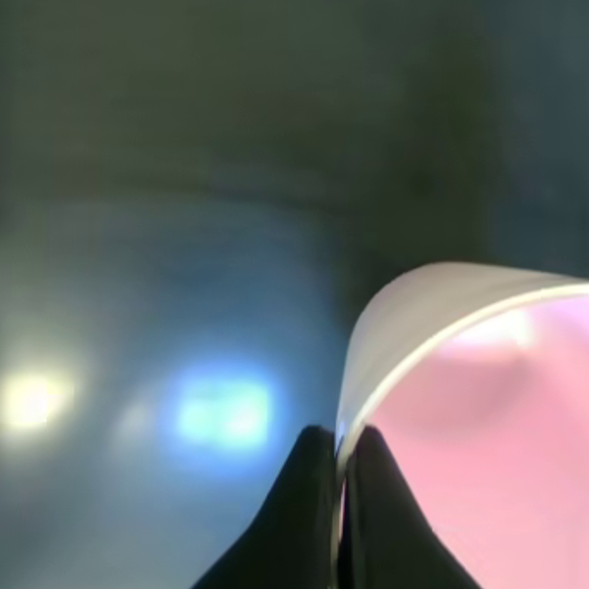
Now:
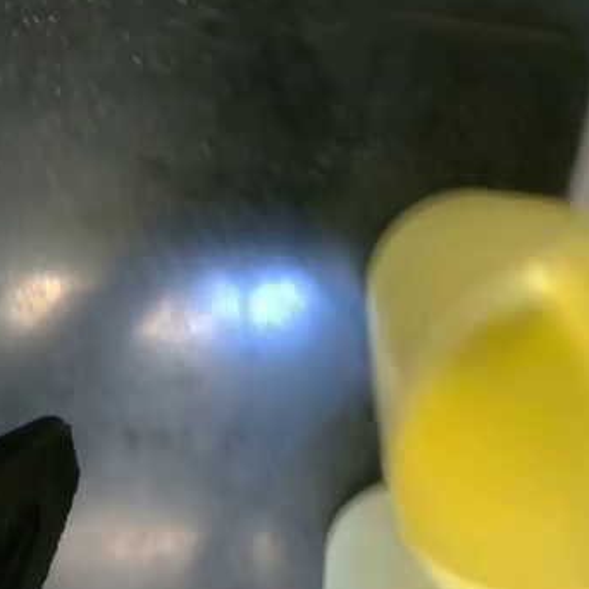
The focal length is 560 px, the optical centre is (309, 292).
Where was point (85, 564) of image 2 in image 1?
out of view
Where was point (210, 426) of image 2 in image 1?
out of view
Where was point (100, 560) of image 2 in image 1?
out of view
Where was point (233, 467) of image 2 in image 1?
out of view
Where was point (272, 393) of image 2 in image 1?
out of view
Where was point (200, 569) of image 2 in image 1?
out of view
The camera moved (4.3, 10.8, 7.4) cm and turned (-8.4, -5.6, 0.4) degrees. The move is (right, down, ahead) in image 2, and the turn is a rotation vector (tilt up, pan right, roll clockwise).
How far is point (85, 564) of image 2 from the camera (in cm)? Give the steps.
In image 1: out of view, so can't triangulate
Estimated depth ≈ 19.3 cm
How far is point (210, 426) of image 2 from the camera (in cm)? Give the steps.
In image 1: out of view, so can't triangulate
Estimated depth ≈ 18.1 cm
